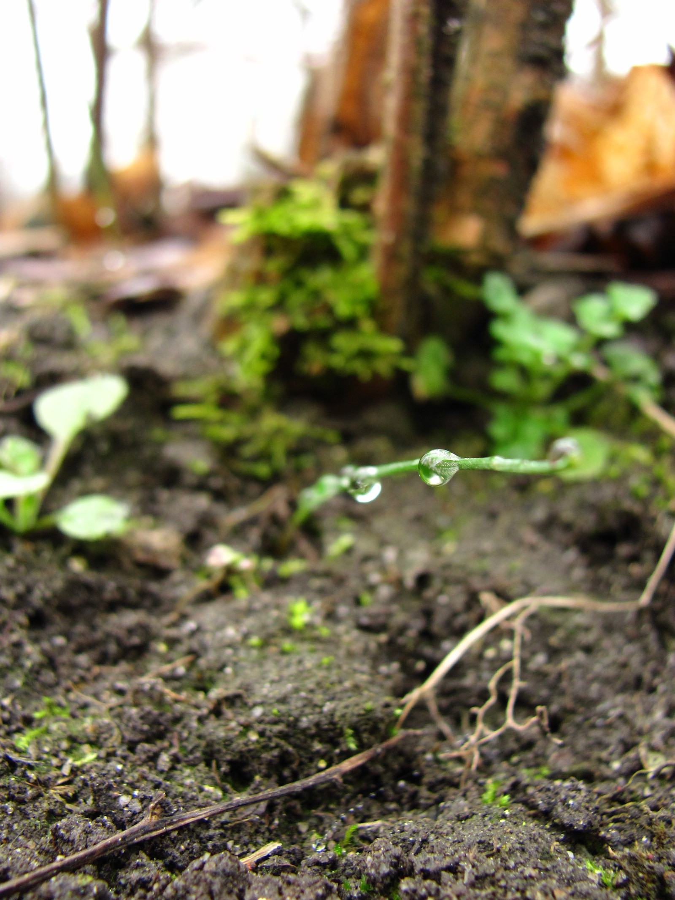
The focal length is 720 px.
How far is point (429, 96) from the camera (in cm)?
11.7
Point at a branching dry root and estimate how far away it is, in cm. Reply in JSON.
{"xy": [512, 666], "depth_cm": 10.0}
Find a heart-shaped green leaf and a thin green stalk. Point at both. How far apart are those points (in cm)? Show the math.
Heart-shaped green leaf: pixel (78, 404), depth ≈ 11.6 cm
Thin green stalk: pixel (466, 463), depth ≈ 7.6 cm
Gap across the image ≈ 5.5 cm
Depth gap = 11.6 − 7.6 = 4.0 cm
Total distance = √(gap across the image² + depth gap²) = √(5.5² + 4.0²) = 6.8 cm
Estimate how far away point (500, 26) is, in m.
0.123
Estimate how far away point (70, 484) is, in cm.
12.0
